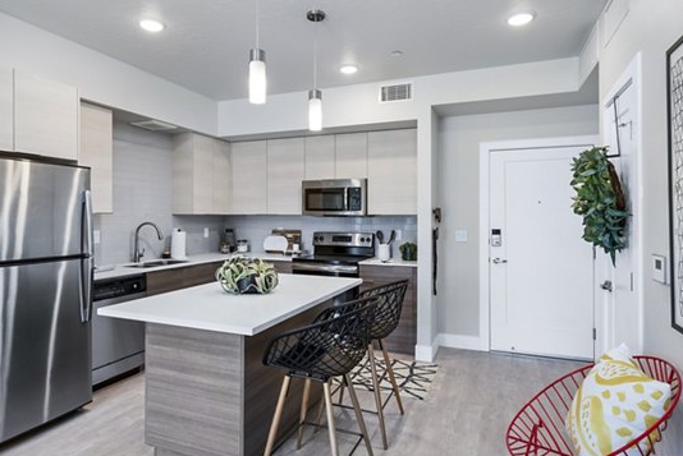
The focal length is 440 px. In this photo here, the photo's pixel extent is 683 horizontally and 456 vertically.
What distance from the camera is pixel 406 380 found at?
353 centimetres

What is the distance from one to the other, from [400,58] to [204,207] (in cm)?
258

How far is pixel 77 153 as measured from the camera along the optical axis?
3051 mm

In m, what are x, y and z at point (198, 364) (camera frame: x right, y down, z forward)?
(-0.69, 0.66, 2.09)

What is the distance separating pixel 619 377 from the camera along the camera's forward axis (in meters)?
1.51

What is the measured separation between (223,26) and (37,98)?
4.22ft

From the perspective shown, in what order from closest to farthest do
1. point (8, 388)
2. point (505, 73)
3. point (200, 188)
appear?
1. point (8, 388)
2. point (505, 73)
3. point (200, 188)

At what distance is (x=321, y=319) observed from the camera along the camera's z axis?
2033 mm

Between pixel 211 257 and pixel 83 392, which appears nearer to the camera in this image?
pixel 83 392

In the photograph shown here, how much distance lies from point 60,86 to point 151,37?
713mm

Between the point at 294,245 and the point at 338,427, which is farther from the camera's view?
the point at 294,245

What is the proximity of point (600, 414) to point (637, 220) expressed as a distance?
101cm

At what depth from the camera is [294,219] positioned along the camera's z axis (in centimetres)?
530

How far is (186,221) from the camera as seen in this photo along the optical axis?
494 cm

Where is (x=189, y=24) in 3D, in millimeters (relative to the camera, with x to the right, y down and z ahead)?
(-1032, -1380, 2976)

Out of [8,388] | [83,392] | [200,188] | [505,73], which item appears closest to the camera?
[8,388]

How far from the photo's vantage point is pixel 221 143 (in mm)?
5060

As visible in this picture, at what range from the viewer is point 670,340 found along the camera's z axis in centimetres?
165

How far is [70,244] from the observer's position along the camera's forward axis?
2.74 metres

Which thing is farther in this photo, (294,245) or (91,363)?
(294,245)

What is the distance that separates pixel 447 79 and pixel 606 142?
1.64 m

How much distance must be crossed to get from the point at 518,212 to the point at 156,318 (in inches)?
135

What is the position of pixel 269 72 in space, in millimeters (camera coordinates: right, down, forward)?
(-642, -1378, 3887)
